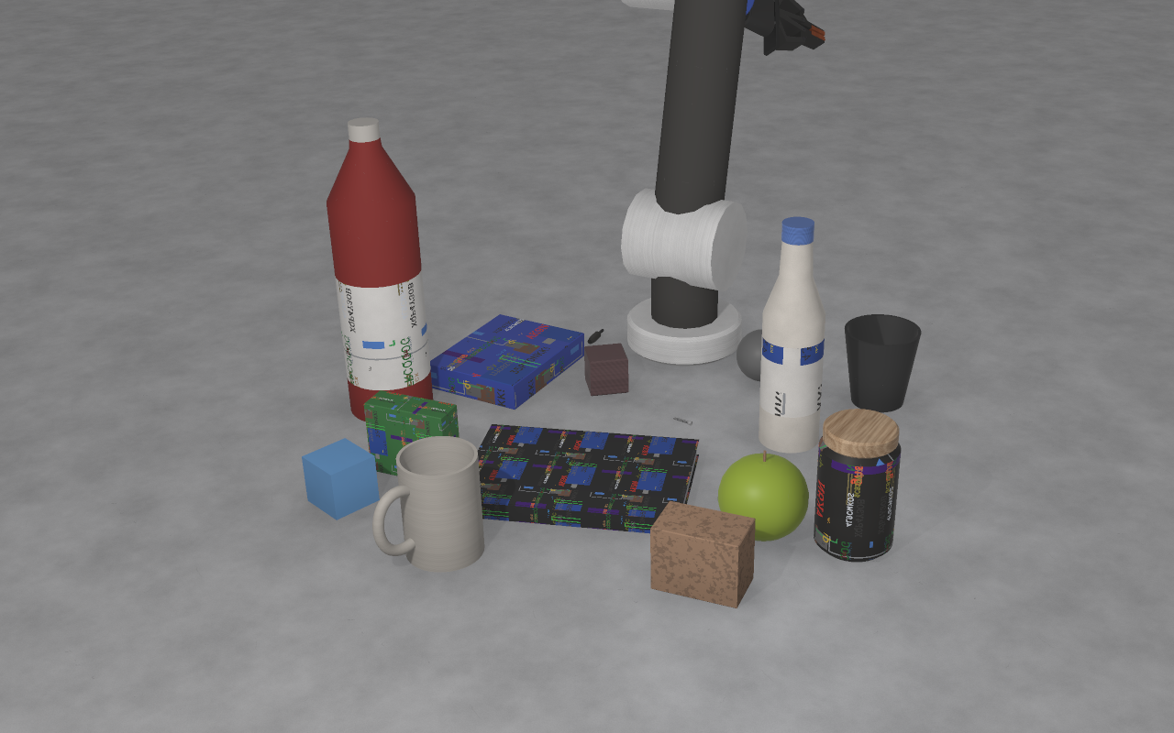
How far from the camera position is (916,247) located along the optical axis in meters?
1.81

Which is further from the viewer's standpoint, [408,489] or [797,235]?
[797,235]

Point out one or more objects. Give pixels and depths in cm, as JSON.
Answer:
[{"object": "book", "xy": [582, 476], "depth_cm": 127.6}, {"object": "jar", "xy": [857, 485], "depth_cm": 113.1}]

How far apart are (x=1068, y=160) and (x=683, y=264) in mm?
939

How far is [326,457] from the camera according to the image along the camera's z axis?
1261 mm

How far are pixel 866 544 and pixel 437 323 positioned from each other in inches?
26.32

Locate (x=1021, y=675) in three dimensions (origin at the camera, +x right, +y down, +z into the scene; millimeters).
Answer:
(331, 236, 1034)

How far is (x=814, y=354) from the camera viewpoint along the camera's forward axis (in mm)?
1298

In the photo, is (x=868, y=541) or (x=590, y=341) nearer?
(x=868, y=541)

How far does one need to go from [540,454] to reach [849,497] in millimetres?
320

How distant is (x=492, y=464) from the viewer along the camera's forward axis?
1.30m

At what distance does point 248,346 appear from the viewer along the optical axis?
1.59m

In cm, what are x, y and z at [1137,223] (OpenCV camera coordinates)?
(76.0, -19.8, 187.3)

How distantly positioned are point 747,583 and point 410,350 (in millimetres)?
450

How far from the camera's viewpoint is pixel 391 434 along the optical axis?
51.22 inches

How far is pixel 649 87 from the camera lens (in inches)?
101.24

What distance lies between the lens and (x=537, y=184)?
2.09 meters

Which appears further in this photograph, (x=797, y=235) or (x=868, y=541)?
(x=797, y=235)
